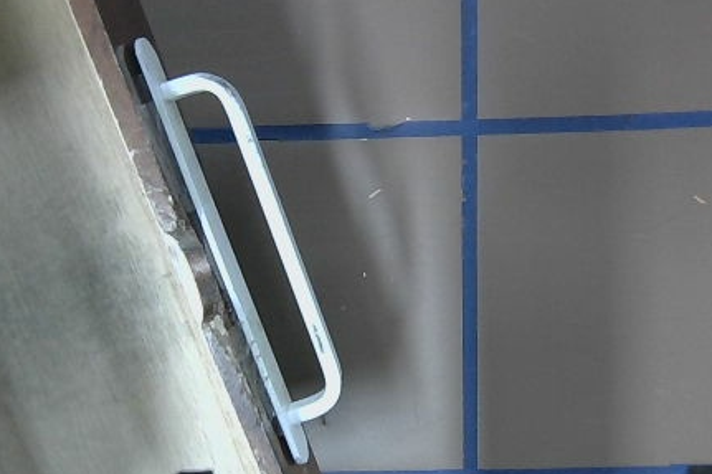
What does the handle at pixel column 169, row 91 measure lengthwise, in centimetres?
16.3
